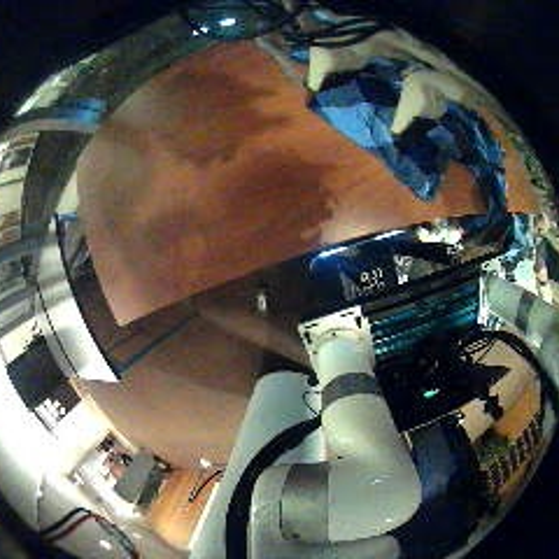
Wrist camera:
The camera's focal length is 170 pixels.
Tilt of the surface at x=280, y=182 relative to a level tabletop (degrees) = 0
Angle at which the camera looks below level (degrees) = 77
